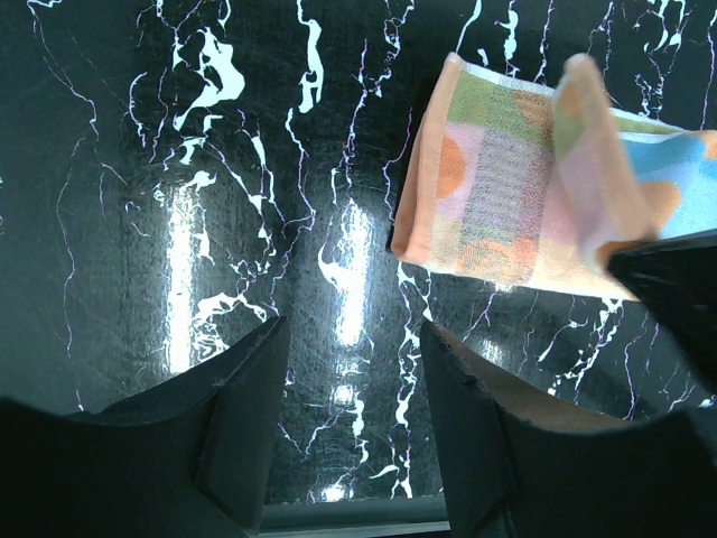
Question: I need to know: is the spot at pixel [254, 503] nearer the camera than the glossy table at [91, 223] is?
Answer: Yes

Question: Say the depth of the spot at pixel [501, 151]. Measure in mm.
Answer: 281

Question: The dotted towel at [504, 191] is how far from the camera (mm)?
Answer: 288

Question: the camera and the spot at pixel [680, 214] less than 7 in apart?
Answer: No

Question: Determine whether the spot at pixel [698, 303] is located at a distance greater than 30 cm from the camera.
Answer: No

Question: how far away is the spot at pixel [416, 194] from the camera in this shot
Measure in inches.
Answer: 10.8

